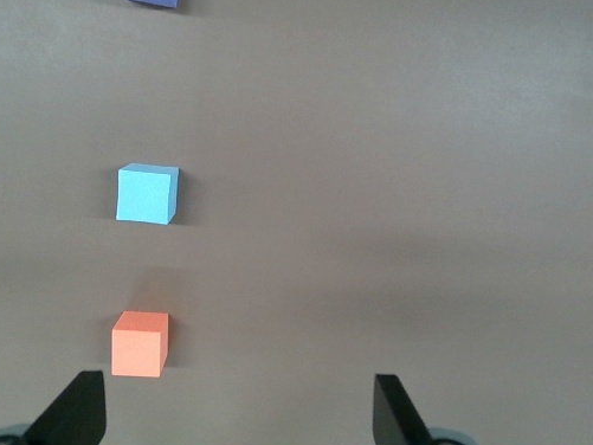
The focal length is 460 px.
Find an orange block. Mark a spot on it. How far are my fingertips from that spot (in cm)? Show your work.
Where the fingertips would meet: pixel (243, 384), depth ~ 16.4 cm
Orange block: pixel (141, 333), depth ~ 57.1 cm
Ahead = object depth - fingertip depth = 57.1 - 16.4 = 40.7 cm
Right of the fingertips ~ -15.5 cm
Down from the fingertips ~ 8.5 cm
Distance = sqrt(ahead**2 + right**2 + down**2) = sqrt(40.7**2 + (-15.5)**2 + 8.5**2) = 44.4 cm
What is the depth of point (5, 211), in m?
0.581
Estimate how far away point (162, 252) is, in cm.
60.7
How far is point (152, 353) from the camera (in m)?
0.577
